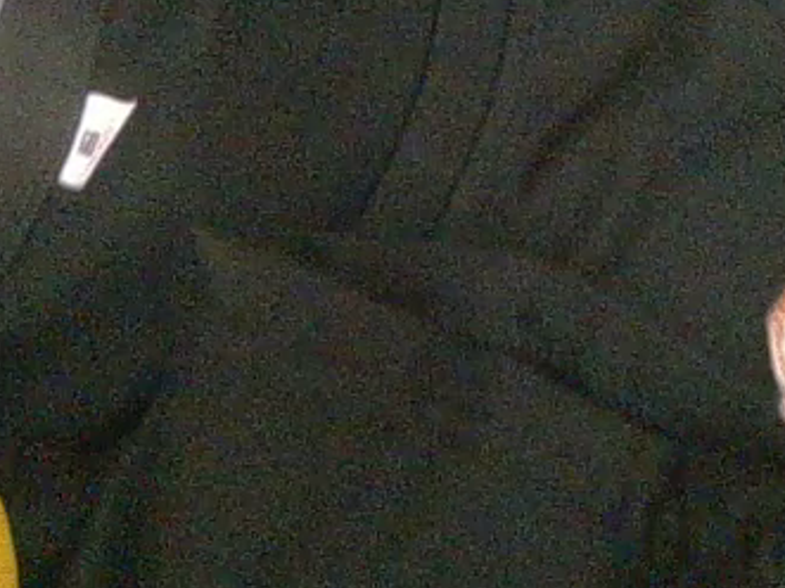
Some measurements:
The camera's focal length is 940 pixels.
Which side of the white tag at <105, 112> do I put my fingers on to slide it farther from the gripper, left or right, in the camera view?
right
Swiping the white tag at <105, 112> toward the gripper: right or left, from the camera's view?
right
